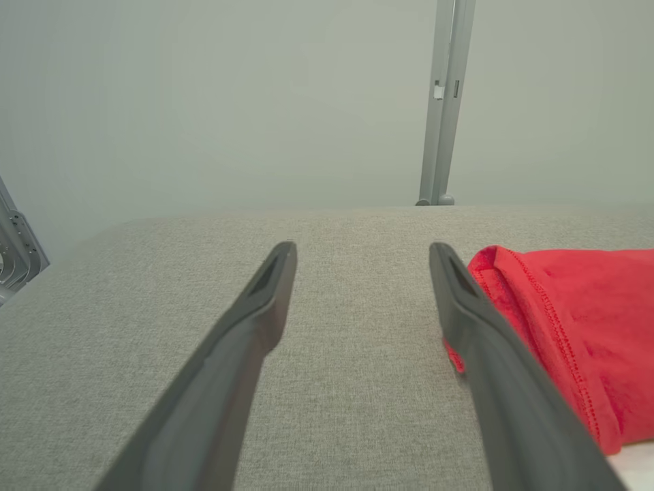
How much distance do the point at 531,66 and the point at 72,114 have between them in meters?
0.967

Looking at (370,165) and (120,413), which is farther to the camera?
(370,165)

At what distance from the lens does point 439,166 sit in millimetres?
752

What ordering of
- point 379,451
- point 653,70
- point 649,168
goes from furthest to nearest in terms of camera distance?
point 649,168 → point 653,70 → point 379,451

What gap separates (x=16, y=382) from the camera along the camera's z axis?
261mm

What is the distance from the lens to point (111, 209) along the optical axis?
2.748ft

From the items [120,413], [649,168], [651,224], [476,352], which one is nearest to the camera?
[476,352]

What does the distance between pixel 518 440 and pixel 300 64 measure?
2.338 ft

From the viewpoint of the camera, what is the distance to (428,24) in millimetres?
594

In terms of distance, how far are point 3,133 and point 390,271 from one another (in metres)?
0.922

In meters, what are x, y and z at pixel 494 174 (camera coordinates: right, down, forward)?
(0.404, -0.170, 0.758)

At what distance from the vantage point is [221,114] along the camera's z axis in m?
0.705

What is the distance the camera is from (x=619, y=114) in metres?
0.661

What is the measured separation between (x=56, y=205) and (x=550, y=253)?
1026 mm

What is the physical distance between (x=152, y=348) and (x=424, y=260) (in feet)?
0.855

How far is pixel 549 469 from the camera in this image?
49mm

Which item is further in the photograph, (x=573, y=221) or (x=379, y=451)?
(x=573, y=221)

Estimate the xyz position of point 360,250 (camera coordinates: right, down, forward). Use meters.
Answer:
(0.039, 0.005, 0.371)

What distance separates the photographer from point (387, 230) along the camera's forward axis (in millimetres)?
409

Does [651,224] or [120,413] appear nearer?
[120,413]

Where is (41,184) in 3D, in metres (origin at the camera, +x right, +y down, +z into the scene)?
(-0.671, -0.145, 0.810)

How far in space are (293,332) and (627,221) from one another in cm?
46.0

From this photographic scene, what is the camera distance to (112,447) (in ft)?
0.702
